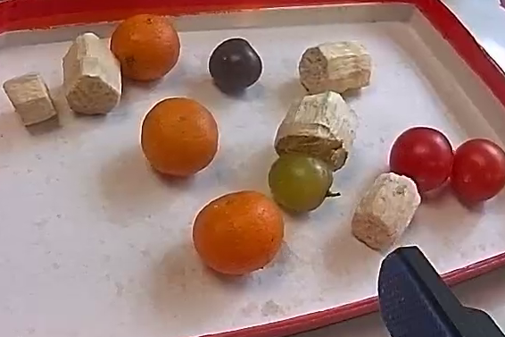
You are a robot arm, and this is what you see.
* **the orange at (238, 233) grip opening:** 3 centimetres.
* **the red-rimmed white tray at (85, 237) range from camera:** 22 centimetres.
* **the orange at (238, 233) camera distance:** 20 centimetres.
